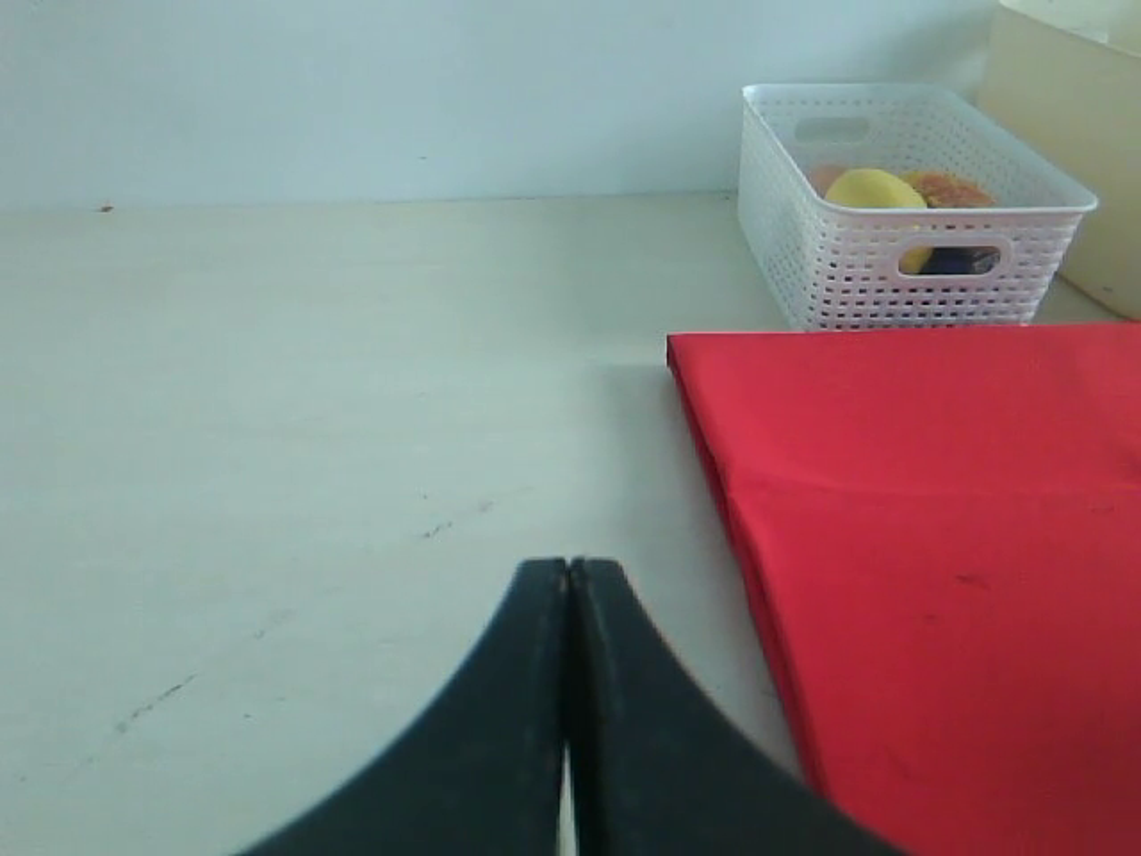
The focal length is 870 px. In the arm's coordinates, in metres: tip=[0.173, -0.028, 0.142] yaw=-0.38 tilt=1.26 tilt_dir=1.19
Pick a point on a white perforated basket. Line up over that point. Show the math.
White perforated basket: at (829, 257)
Spot straight below the gripper: below the picture
Gap right in the picture ≈ 0.138 m
Gap up in the picture ≈ 0.331 m
Picture right, in the arm's axes = (cos(yaw), sin(yaw)) = (cos(-0.38), sin(-0.38)) = (0.929, -0.371)
Picture up, in the arm's axes = (-sin(yaw), cos(yaw)) = (0.371, 0.929)
Move = gap right × picture right + gap up × picture up = 0.138 × (0.929, -0.371) + 0.331 × (0.371, 0.929) = (0.251, 0.256) m
Goal = tip + move = (0.173, -0.028) + (0.251, 0.256) = (0.424, 0.228) m
Length of the move = √(0.251² + 0.256²) = 0.359 m
Lined up to begin with (within 0.02 m)? 0.359 ≥ 0.02, so no
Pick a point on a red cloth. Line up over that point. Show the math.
Red cloth: at (929, 489)
Spot straight below the gripper: below the picture
Gap right in the picture ≈ 0.155 m
Gap up in the picture ≈ 0.195 m
Picture right, in the arm's axes = (cos(yaw), sin(yaw)) = (cos(-0.38), sin(-0.38)) = (0.929, -0.371)
Picture up, in the arm's axes = (-sin(yaw), cos(yaw)) = (0.371, 0.929)
Move = gap right × picture right + gap up × picture up = 0.155 × (0.929, -0.371) + 0.195 × (0.371, 0.929) = (0.216, 0.124) m
Goal = tip + move = (0.173, -0.028) + (0.216, 0.124) = (0.389, 0.096) m
Length of the move = √(0.216² + 0.124²) = 0.249 m
Lined up to begin with (within 0.02 m)? 0.249 ≥ 0.02, so no
